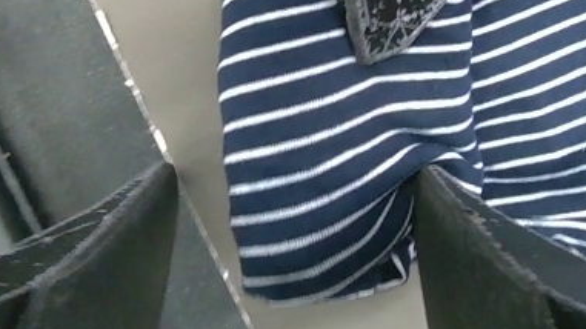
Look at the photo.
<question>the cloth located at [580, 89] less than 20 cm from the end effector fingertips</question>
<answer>yes</answer>
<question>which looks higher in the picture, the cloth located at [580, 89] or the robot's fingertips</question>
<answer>the cloth located at [580, 89]</answer>
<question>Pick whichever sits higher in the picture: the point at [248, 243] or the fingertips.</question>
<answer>the fingertips</answer>
